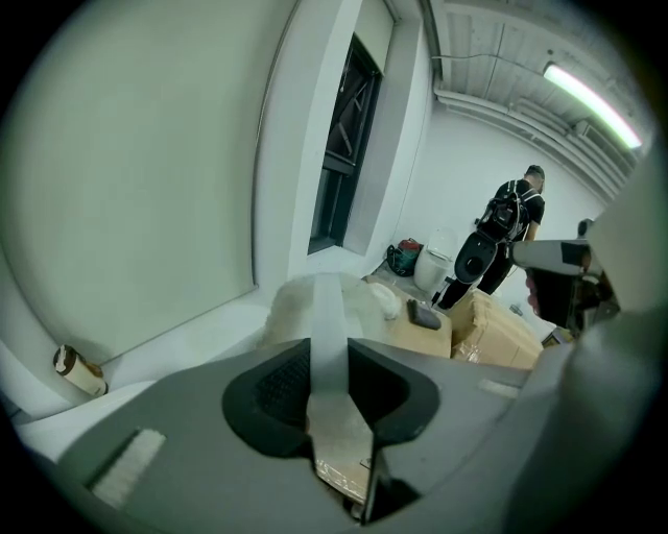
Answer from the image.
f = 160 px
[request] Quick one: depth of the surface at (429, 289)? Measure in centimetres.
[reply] 188.9 centimetres.
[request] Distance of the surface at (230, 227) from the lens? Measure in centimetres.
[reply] 46.8 centimetres.
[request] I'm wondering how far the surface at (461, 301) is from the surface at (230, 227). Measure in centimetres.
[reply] 108.5 centimetres.
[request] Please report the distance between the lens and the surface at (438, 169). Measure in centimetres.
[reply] 174.0 centimetres.
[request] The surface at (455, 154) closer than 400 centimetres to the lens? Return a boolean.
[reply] True
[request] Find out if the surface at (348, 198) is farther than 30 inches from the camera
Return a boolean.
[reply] True
